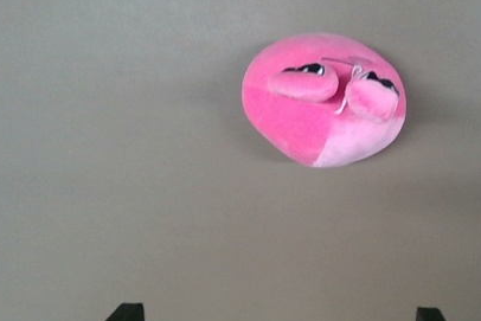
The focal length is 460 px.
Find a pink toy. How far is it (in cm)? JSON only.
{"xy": [325, 100], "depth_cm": 41.1}
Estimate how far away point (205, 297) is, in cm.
66.0
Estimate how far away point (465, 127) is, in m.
0.578
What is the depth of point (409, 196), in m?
0.603
